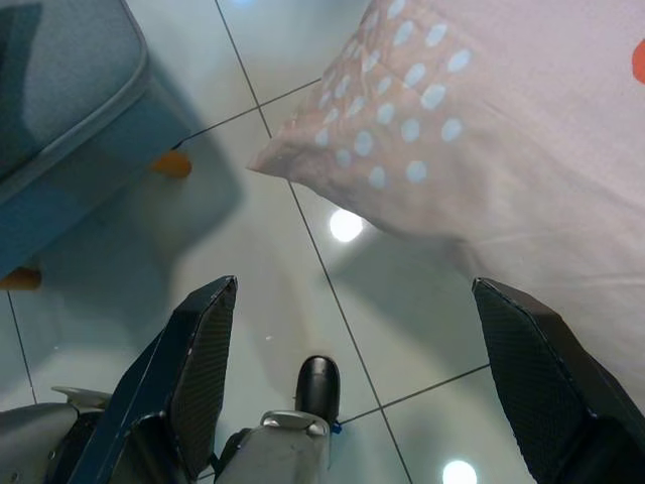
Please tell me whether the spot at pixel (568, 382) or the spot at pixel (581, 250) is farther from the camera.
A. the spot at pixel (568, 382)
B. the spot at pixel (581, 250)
B
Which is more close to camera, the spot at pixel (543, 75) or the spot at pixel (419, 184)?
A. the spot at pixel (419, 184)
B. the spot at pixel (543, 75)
B
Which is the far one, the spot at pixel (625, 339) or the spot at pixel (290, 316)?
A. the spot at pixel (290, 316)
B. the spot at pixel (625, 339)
A
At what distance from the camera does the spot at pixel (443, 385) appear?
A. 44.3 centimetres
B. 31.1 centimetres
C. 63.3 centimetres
C
